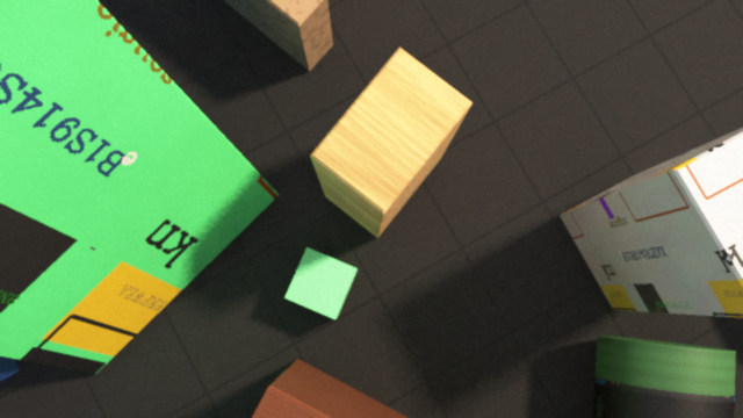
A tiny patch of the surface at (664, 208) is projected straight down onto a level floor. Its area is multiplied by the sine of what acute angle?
0 deg.
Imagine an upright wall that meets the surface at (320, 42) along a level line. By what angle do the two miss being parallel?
0 deg.
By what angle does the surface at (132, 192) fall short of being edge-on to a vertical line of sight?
18 deg.
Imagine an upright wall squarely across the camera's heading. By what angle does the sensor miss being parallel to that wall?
82 deg.
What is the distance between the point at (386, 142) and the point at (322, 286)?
0.08 meters.
